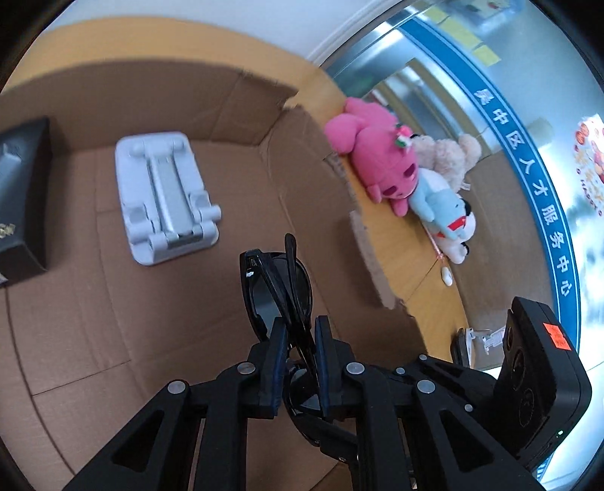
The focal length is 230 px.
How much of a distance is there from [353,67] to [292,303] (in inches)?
37.65

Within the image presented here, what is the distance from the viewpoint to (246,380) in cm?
7.2

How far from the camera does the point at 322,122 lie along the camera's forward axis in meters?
0.39

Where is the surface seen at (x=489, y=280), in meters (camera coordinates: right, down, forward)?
(0.597, 0.063, 0.558)

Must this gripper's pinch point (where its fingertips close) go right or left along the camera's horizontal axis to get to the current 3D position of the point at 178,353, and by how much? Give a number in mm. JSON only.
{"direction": "left", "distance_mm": 79}

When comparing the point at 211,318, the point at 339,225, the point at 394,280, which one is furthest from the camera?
the point at 394,280

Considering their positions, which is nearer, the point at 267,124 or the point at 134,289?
the point at 134,289

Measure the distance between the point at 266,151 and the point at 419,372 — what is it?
0.26m

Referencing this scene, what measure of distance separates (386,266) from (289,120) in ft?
0.80

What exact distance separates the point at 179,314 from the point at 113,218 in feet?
0.28

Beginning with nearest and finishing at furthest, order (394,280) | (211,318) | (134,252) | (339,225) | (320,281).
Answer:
(134,252) → (211,318) → (339,225) → (320,281) → (394,280)

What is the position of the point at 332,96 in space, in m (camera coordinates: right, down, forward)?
(0.085, -0.458, 0.525)

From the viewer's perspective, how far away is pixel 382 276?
0.17 meters

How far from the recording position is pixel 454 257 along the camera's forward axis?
21.92 inches

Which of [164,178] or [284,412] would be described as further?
[284,412]

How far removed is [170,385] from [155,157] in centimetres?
15.1

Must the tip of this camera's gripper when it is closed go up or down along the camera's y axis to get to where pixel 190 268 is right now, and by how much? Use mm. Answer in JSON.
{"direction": "up", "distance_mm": 29}

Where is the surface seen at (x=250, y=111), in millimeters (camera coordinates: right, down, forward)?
(-51, -145, 189)

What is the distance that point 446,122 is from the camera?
525 mm

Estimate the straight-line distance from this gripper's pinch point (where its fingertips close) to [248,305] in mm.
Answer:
34

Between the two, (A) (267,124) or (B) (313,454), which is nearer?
(B) (313,454)

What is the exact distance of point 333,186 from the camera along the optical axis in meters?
0.19

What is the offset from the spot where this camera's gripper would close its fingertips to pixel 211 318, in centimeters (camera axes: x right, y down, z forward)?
(-6.3, 0.5, 1.8)

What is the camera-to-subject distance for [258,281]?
14.1cm

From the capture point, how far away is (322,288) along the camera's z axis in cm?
21.8

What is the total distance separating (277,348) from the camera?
0.311ft

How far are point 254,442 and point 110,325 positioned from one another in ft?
0.42
